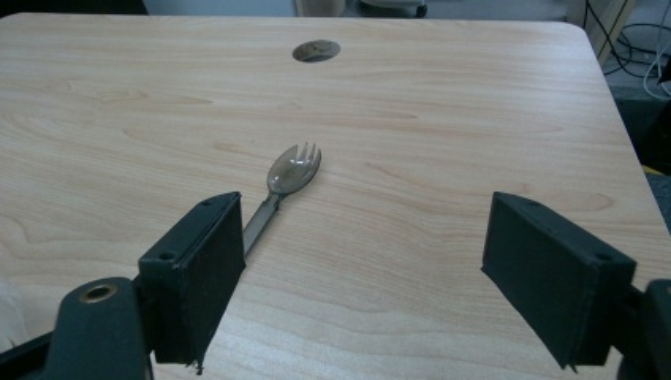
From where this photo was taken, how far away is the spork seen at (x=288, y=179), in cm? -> Maybe 21.4cm.
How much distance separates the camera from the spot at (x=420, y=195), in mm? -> About 203mm from the camera.
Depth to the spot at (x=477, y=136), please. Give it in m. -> Its depth is about 0.232m.
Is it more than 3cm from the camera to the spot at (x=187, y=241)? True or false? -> true
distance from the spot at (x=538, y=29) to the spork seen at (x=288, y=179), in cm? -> Roughly 29.3cm.
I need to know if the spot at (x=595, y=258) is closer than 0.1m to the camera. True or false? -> true
